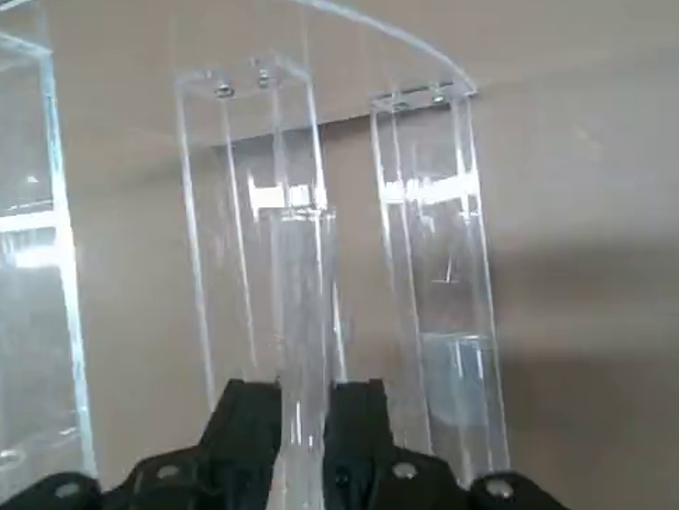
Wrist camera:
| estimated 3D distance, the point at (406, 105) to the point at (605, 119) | 10 centimeters |
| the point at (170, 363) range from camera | 35 centimeters |
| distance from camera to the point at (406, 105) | 29 centimeters |
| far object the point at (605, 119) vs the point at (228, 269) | the point at (228, 269) |
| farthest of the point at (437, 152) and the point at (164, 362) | the point at (164, 362) |
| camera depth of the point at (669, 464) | 25 centimeters |
